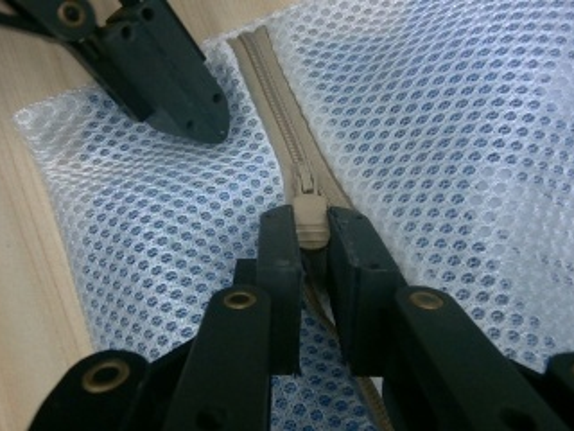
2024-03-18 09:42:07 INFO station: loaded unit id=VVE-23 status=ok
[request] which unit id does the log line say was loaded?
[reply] the unit id is VVE-23.
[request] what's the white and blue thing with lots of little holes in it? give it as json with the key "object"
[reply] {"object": "mesh fabric"}
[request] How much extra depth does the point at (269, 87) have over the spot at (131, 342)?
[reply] 3.8 cm.
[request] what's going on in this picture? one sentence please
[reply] a black robot gripper is at the beige zipper of a white and blue mesh fabric item lying on a light wooden surface, with part of another black gripper or tool at the top left.
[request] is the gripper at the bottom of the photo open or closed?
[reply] it's mostly closed, with its fingers close together around the zipper pull.
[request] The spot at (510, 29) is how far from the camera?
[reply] 12.6 cm.
